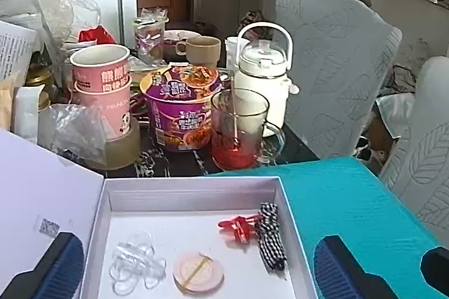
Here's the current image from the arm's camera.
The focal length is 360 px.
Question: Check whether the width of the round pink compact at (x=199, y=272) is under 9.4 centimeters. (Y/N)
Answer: Y.

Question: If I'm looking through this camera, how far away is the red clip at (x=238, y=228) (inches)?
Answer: 16.1 inches, roughly.

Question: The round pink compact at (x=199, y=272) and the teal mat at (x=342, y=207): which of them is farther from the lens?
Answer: The teal mat, it's more distant.

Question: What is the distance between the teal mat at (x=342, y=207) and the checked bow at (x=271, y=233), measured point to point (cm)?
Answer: Best guess: 13.6 centimeters.

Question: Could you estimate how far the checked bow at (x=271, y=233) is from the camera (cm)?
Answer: Approximately 40.0 centimeters.

